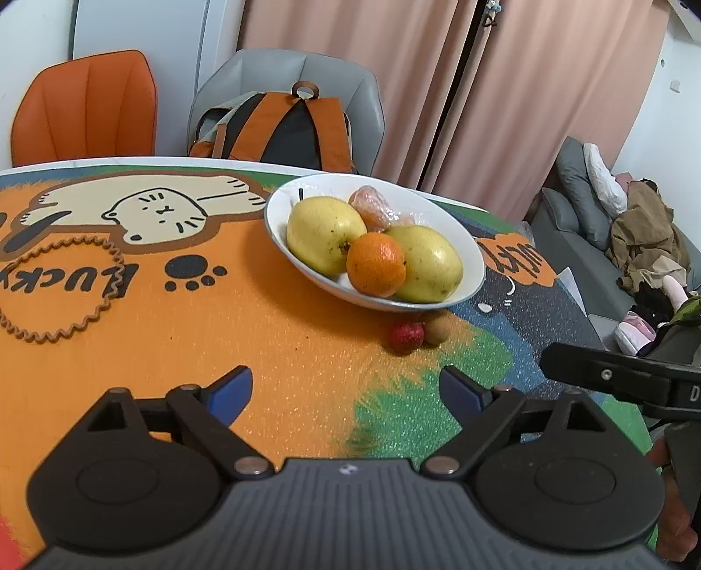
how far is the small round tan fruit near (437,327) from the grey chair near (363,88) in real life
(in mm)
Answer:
669 millimetres
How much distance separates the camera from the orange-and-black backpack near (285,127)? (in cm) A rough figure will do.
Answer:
61 centimetres
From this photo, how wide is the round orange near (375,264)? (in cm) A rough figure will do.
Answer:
4 centimetres
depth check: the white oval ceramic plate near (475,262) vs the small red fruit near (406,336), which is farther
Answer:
the white oval ceramic plate
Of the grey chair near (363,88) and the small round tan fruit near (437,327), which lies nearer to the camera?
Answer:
the small round tan fruit
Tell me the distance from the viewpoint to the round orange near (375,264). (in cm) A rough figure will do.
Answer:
20 centimetres
